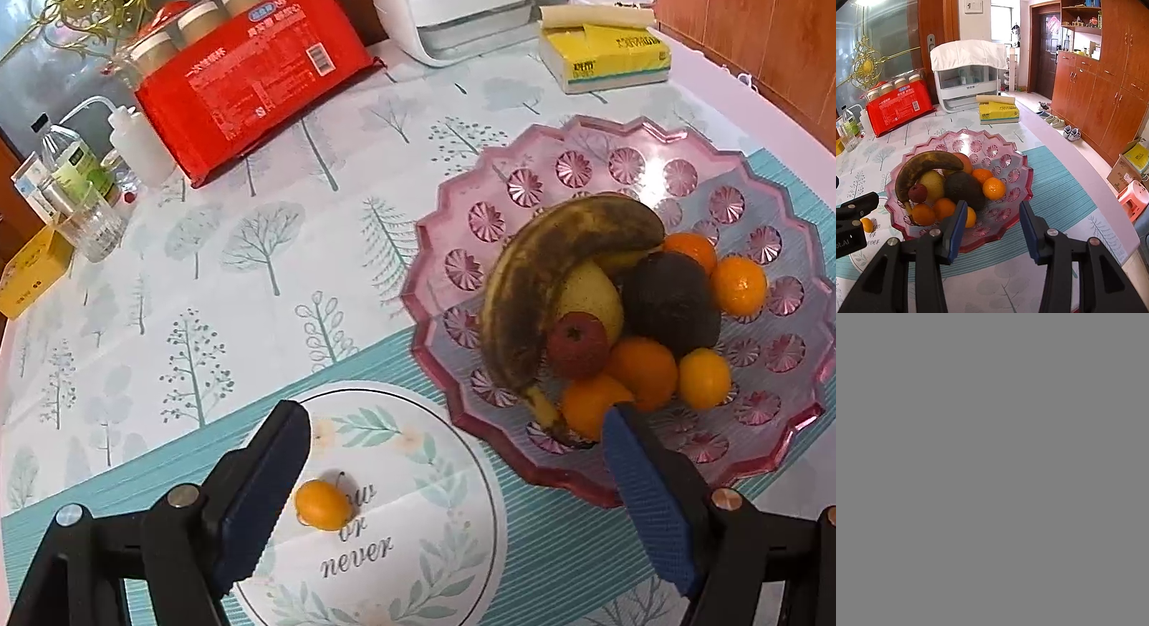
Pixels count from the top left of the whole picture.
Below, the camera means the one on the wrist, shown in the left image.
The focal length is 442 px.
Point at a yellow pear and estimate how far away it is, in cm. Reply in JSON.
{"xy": [590, 287], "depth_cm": 22.6}
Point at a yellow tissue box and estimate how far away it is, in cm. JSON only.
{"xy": [604, 55], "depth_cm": 40.4}
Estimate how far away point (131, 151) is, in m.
0.470
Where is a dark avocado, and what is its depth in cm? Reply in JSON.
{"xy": [668, 294], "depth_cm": 22.2}
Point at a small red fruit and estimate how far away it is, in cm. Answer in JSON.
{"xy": [577, 346], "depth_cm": 20.0}
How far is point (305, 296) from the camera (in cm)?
35.6
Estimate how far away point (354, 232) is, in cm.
38.6
